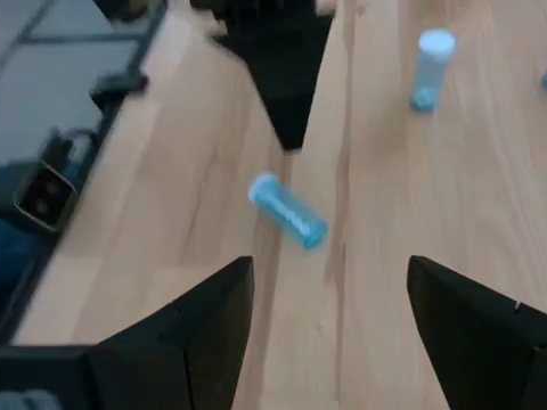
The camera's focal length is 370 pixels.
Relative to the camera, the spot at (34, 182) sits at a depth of 286 mm.
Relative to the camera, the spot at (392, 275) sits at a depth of 246 mm.
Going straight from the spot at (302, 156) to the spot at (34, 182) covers 207 mm.
